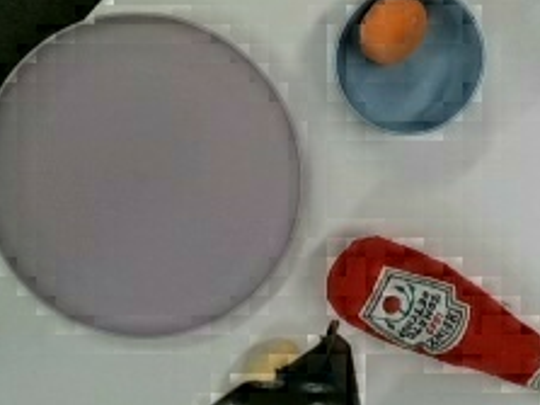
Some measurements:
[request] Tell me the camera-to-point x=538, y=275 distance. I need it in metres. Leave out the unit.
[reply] 0.582
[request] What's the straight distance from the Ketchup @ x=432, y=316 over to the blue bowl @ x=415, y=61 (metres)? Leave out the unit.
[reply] 0.194
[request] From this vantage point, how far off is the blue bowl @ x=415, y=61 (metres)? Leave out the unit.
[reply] 0.571
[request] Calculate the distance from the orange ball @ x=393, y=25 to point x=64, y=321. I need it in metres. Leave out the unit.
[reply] 0.338
